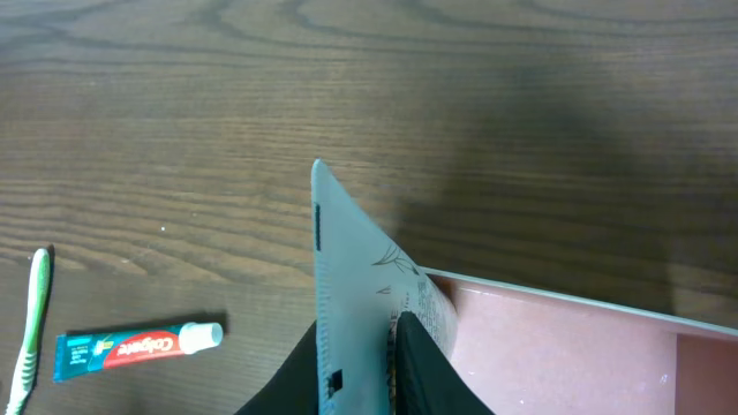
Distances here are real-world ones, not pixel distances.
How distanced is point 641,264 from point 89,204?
1.445 feet

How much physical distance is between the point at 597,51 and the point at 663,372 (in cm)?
22.5

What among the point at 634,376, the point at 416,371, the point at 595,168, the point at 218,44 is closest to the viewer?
the point at 416,371

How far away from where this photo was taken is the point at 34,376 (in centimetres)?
30.1

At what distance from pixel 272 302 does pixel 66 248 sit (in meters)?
0.204

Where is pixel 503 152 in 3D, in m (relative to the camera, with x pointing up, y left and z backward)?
(0.039, -0.101, -0.275)

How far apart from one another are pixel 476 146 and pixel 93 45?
0.402m

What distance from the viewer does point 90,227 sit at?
32.9 centimetres

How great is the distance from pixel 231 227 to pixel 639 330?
29.3cm

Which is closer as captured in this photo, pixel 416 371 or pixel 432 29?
pixel 416 371

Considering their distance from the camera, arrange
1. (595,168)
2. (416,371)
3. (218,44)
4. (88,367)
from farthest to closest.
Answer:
1. (218,44)
2. (88,367)
3. (595,168)
4. (416,371)

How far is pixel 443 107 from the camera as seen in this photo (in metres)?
0.294

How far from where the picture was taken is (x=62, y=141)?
36.1 cm

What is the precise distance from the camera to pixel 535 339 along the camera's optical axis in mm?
238

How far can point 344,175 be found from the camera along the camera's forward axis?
0.295m

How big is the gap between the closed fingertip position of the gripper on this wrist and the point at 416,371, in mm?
32

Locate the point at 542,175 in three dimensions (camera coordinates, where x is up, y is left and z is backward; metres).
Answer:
(0.021, -0.126, -0.266)

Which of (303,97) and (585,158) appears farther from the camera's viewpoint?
(303,97)

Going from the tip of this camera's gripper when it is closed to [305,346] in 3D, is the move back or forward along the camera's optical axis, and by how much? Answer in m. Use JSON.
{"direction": "back", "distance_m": 0.022}

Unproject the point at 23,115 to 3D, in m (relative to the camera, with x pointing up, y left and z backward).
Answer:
(0.092, 0.350, -0.380)

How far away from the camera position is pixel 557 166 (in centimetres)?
26.5

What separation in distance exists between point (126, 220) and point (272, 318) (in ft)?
0.536

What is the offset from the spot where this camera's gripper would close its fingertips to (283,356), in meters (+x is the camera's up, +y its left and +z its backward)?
(-0.074, 0.059, -0.173)

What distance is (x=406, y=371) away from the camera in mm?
70

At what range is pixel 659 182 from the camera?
0.819ft

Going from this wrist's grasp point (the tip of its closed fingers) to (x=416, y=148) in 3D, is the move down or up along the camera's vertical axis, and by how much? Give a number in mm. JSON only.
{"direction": "up", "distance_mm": 79}

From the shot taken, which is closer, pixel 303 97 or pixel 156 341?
pixel 156 341
